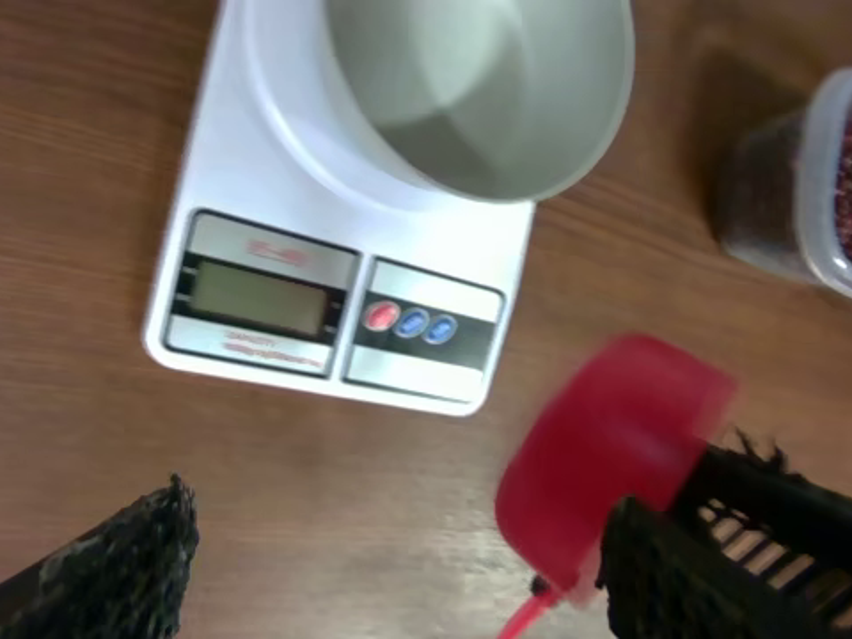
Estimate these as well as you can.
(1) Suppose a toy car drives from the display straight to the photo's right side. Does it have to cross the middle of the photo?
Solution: yes
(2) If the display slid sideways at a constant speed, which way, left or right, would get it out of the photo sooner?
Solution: left
